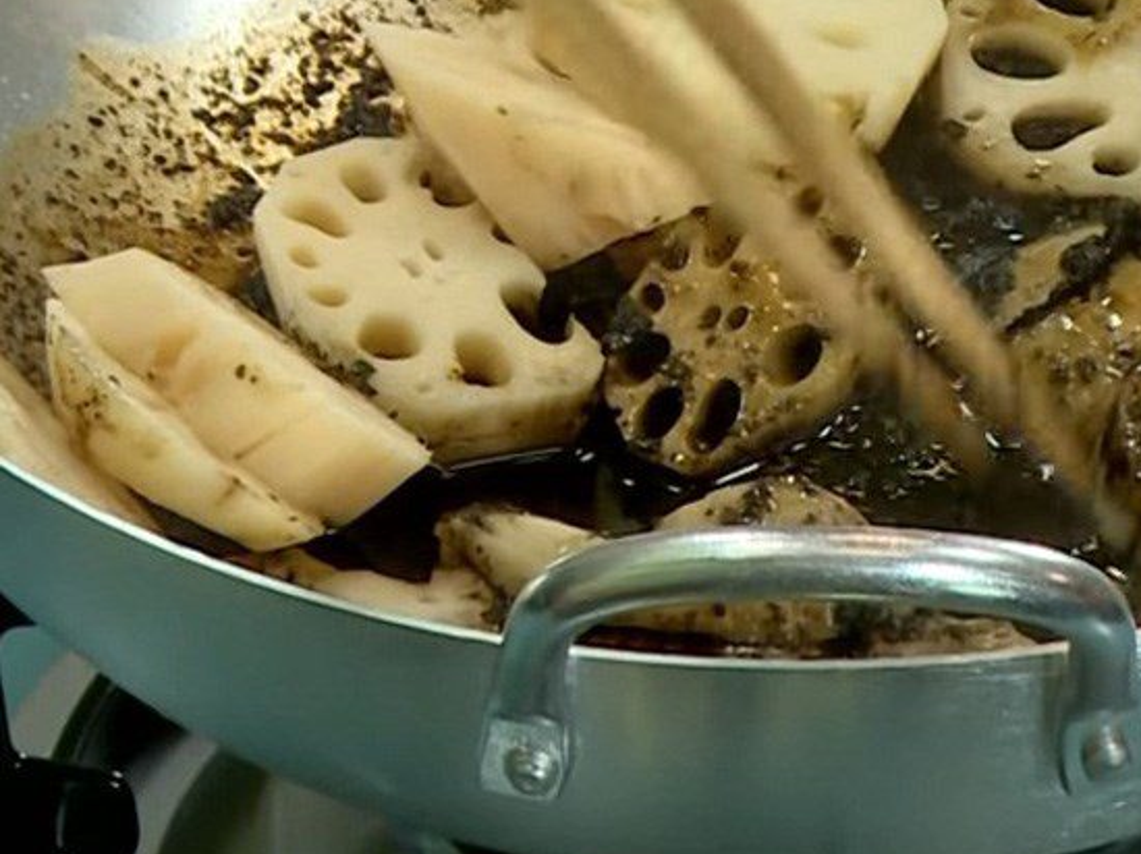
Q1. How long is the wok handle at pixel (835,579)? Write numbers in words.
A1. eight centimetres

Q2. What distance separates the pair of chopsticks from the camera? Write numbers in words.
A2. sixty-three centimetres

